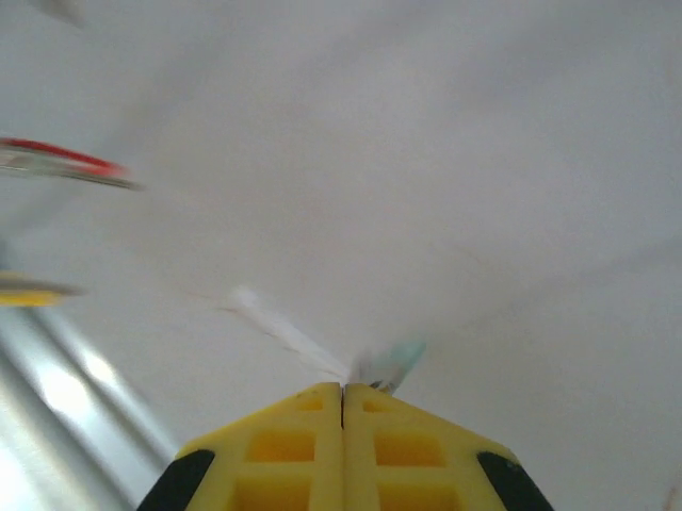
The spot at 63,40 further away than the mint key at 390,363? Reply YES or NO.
YES
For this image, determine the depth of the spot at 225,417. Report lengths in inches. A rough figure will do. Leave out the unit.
7
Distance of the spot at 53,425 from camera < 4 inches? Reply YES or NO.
NO
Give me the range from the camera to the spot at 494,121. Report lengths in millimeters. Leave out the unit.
152
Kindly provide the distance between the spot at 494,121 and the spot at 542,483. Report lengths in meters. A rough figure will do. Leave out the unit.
0.13
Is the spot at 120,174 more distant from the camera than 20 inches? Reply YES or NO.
NO
